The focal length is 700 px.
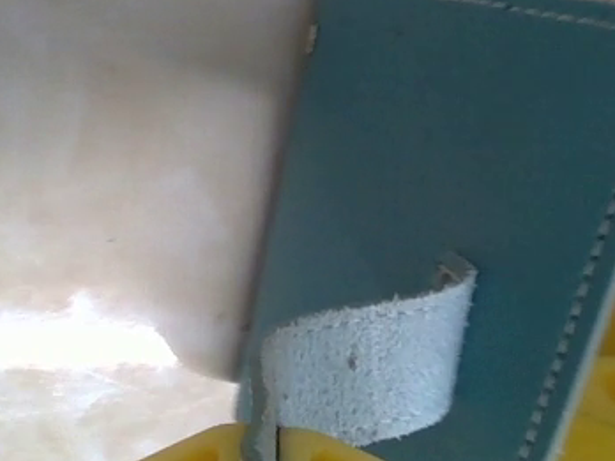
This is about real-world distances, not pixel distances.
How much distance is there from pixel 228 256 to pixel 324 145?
0.04m

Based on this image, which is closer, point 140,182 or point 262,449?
point 262,449

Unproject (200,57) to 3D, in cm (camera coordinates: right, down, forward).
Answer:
(-2.2, -3.6, 14.2)

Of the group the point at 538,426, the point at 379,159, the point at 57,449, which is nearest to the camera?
the point at 538,426

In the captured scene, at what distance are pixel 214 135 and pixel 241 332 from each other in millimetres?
51

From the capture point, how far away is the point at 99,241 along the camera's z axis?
143 millimetres

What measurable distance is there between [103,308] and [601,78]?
10.6cm

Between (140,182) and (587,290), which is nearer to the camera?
(587,290)

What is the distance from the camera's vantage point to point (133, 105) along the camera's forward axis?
0.450ft

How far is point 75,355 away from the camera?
0.15 meters

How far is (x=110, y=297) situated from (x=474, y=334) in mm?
78

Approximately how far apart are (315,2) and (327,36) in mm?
12

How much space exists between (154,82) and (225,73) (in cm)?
1.6

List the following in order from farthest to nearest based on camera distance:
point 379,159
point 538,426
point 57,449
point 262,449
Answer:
point 57,449 → point 379,159 → point 538,426 → point 262,449

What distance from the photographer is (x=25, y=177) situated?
13.0 cm

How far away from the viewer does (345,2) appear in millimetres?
141

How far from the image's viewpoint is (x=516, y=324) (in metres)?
0.11

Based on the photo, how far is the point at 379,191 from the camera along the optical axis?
5.18 inches

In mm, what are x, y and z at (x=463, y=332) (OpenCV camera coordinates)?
(25, 16, 113)

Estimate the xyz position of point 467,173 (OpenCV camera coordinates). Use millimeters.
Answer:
(25, -9, 113)

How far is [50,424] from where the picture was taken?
0.494ft

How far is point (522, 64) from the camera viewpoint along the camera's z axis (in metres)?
0.10

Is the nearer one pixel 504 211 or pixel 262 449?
pixel 262 449
